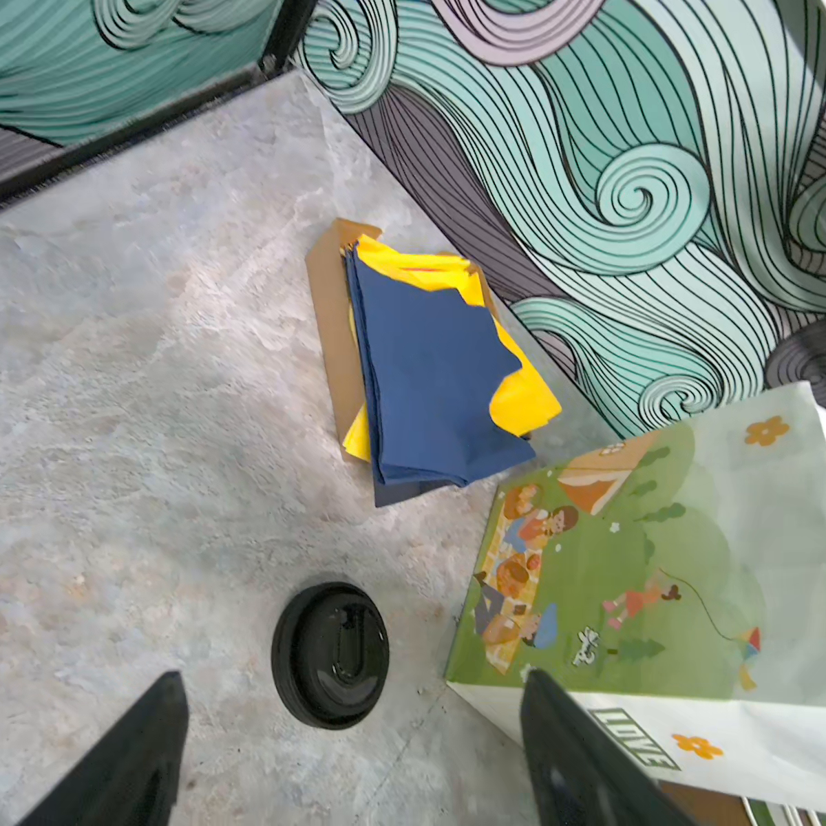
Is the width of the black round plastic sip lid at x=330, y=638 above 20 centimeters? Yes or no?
No.
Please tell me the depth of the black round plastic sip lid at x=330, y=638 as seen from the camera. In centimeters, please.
The camera is 31.6 centimeters from the black round plastic sip lid at x=330, y=638.
